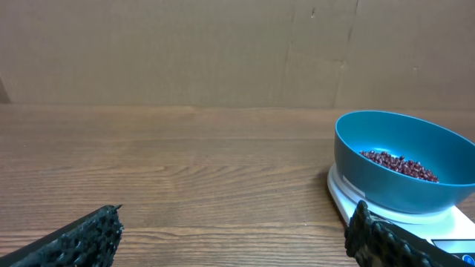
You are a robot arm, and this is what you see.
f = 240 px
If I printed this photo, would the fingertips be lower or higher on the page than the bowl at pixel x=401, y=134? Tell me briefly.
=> In the photo, the fingertips appear lower than the bowl at pixel x=401, y=134.
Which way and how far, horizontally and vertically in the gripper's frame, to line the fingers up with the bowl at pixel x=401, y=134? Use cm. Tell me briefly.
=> Move the gripper 25.1 centimetres right and 9.0 centimetres down.
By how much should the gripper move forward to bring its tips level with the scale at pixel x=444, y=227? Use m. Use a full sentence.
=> In the pointing direction, the distance still to close between the jaws and the scale at pixel x=444, y=227 is 0.135 metres.
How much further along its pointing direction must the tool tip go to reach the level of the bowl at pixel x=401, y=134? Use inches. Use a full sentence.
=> The approach depth from the fingertips to the bowl at pixel x=401, y=134 is about 10.2 inches.
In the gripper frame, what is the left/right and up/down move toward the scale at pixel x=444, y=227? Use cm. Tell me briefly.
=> You'd move 24.4 centimetres right and 15.1 centimetres down.
